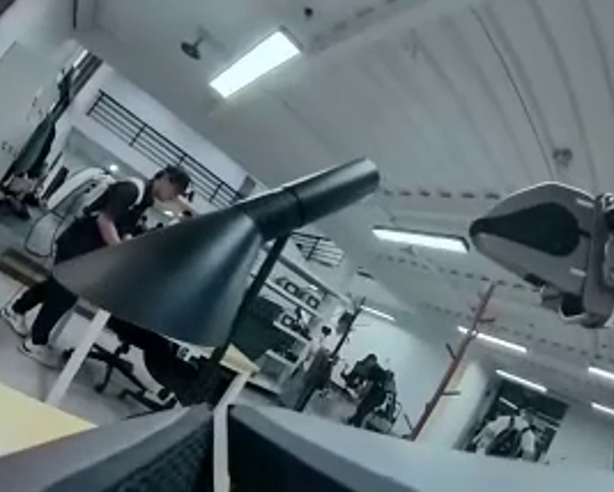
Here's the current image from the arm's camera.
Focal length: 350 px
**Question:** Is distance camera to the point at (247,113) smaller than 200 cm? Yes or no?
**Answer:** no

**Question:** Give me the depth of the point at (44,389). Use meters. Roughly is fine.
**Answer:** Roughly 1.49 m.

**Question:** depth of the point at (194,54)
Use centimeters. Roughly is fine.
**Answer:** Approximately 241 cm.

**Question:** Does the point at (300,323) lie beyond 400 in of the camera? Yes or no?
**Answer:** no

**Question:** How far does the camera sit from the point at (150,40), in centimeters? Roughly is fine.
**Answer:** The point at (150,40) sits about 309 cm away.

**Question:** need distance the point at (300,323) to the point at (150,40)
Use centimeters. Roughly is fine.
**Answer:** It comes to 394 cm.

